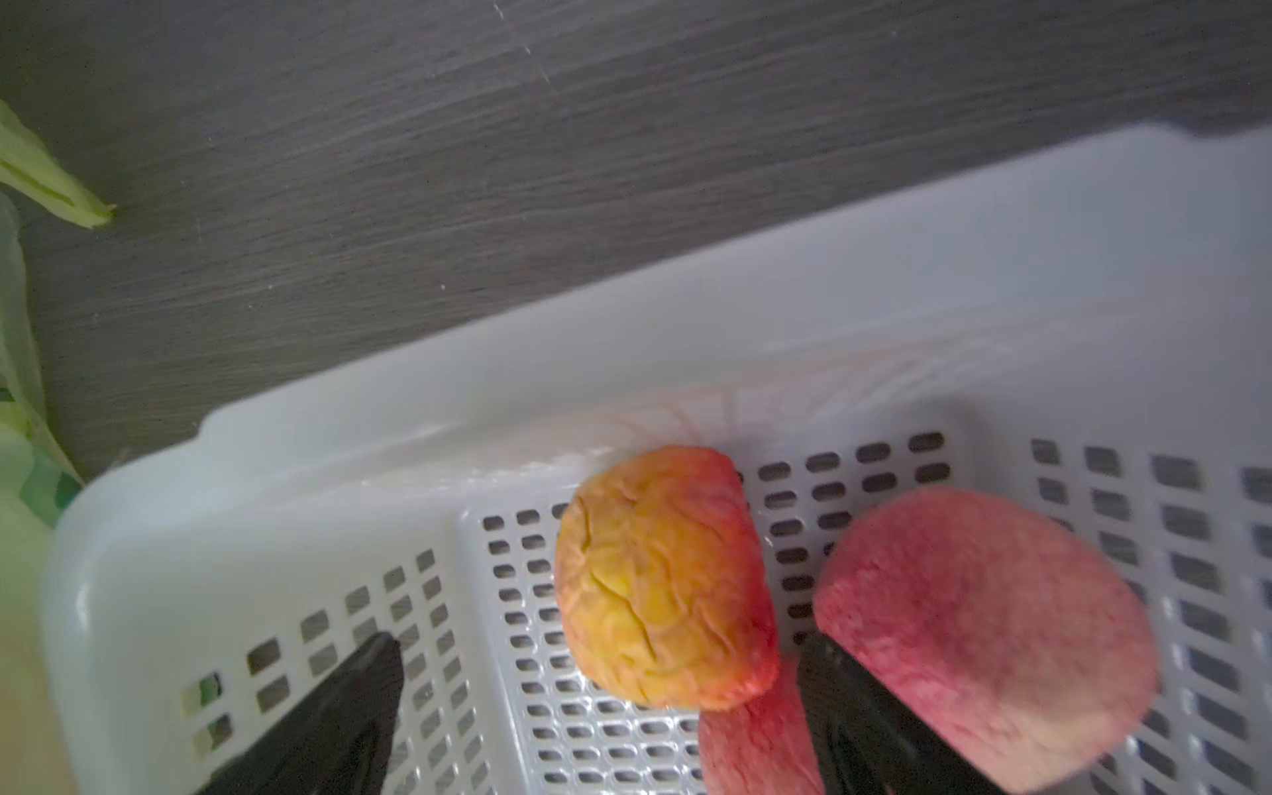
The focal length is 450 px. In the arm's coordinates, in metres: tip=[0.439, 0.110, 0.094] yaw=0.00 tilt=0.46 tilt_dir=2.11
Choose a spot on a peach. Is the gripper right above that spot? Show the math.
Peach: pixel (668, 622)
Where the gripper would land: (627, 625)
Offset right in the picture ≈ 0.009 m
Offset up in the picture ≈ 0.001 m
Picture right, in the arm's axes = (cos(yaw), sin(yaw)) = (cos(0.00), sin(0.00)) = (1.000, 0.000)
Picture up, in the arm's axes = (-sin(yaw), cos(yaw)) = (0.000, 1.000)
Move = offset right × picture right + offset up × picture up = 0.009 × (1.000, 0.000) + 0.001 × (0.000, 1.000) = (0.009, 0.001) m
Goal = tip + move = (0.439, 0.110) + (0.009, 0.001) = (0.448, 0.111) m
Length of the move = √(0.009² + 0.001²) = 0.009 m
Lined up (within 0.02 m)? 0.009 < 0.02, so yes
